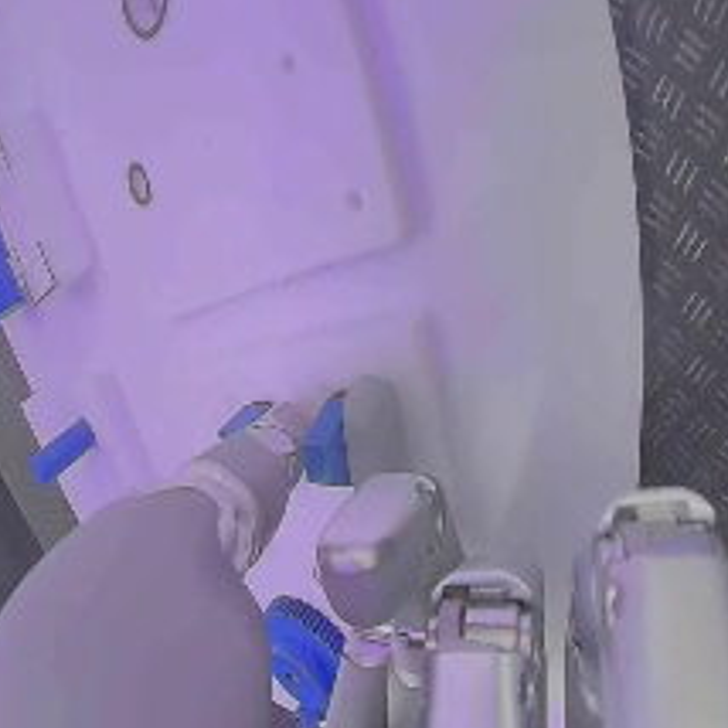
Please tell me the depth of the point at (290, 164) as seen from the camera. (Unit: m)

Close to 0.113 m.

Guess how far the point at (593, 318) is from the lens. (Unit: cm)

Close to 9.8 cm.

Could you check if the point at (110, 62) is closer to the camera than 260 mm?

Yes

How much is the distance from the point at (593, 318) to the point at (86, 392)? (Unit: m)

Approximately 0.237 m.

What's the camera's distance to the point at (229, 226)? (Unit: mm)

Roughly 131 mm from the viewpoint.

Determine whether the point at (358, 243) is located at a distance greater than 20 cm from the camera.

No

